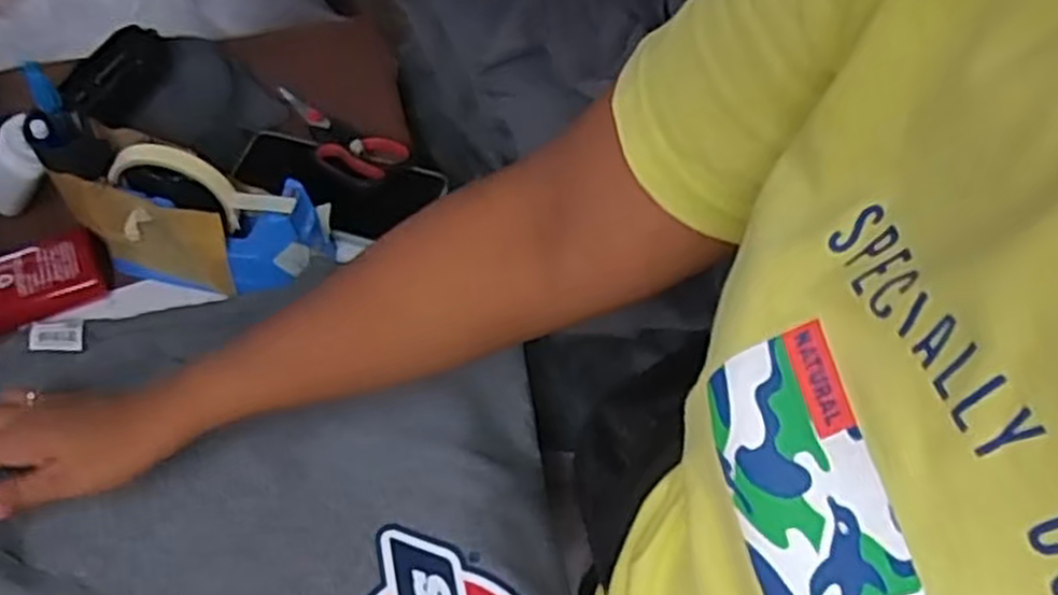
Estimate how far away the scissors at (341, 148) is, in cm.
65.5
